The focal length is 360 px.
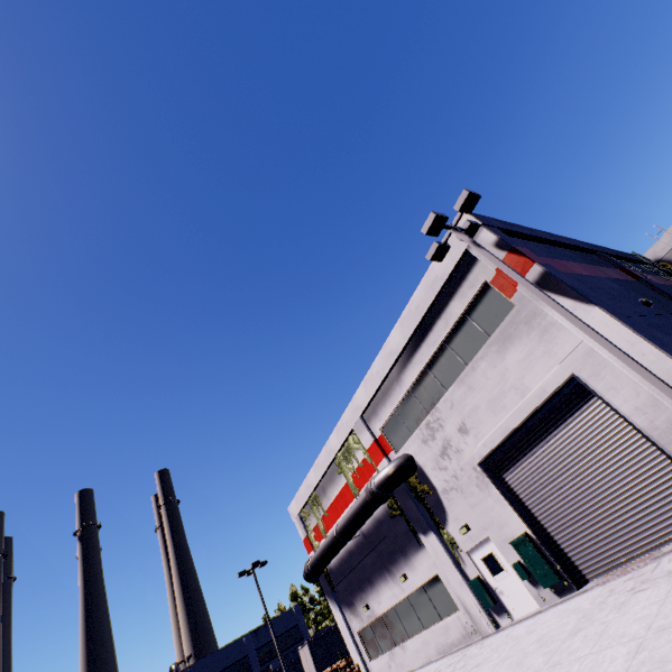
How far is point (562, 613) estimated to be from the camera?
9.54 metres

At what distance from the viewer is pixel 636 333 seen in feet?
30.5

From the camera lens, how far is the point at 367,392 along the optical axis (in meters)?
18.2

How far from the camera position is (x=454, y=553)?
14517mm

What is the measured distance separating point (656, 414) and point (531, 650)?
6.70 m

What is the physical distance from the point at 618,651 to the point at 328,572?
2006 centimetres

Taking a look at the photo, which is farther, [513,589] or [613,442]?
[513,589]

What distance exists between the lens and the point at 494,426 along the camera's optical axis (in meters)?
12.9

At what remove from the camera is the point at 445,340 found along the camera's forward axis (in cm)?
1459

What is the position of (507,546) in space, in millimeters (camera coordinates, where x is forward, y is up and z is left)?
(12714, -7624, -6233)

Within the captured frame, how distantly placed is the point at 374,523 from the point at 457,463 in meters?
7.06

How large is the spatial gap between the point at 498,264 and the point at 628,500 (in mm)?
7697

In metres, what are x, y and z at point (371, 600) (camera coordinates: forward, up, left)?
(19.20, -14.37, -2.01)

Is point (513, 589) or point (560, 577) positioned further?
point (513, 589)

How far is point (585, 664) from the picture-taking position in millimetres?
6159

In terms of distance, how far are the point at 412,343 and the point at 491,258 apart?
6.00 m

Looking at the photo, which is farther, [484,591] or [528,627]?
[484,591]

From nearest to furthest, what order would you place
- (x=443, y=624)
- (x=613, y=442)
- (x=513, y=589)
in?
1. (x=613, y=442)
2. (x=513, y=589)
3. (x=443, y=624)

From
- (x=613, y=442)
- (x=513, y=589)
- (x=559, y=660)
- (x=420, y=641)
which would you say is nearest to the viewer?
(x=559, y=660)

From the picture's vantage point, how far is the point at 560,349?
11.0 metres

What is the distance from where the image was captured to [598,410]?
34.4ft

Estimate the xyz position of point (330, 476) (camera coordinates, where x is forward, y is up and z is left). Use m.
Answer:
(21.83, -8.60, 0.27)

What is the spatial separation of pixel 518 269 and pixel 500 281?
0.82 m
